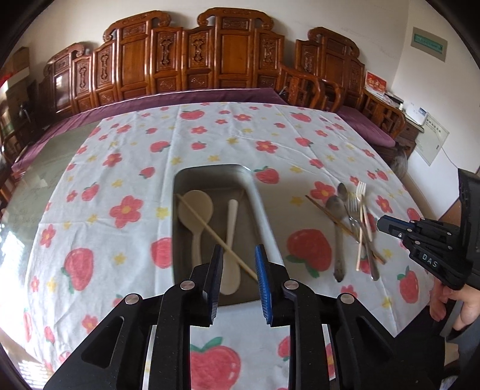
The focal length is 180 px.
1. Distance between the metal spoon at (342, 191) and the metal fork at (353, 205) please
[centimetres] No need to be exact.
4
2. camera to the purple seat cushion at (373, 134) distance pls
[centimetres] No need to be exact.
87
